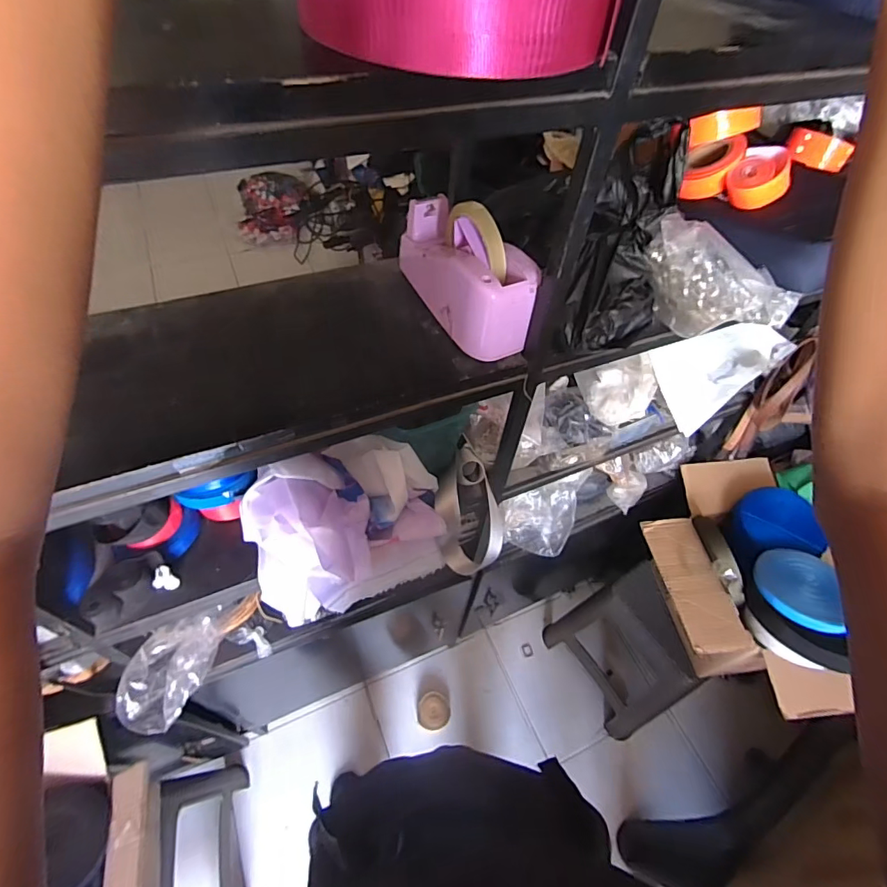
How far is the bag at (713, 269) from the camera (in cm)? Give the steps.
Edges: (658, 223), (786, 322)
Actual size ≈ 18.0 cm
Apparent size = √((786 - 658)² + (322 - 223)²) = 162 px
Focal length ≈ 470 px
Depth = focal length × actual size / apparent size = 470 × 18.0 / 162 = 52.2 cm
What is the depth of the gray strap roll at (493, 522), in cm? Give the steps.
Edges: (461, 446), (483, 569)
Actual size ≈ 19.3 cm
Apparent size = √((483 - 461)² + (569 - 446)²) = 125 px
Depth = focal length × actual size / apparent size = 470 × 19.3 / 125 = 72.6 cm
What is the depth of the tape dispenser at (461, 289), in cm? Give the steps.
Edges: (409, 208), (526, 339)
Actual size ≈ 19.3 cm
Apparent size = √((526 - 409)² + (339 - 208)²) = 176 px
Depth = focal length × actual size / apparent size = 470 × 19.3 / 176 = 51.5 cm
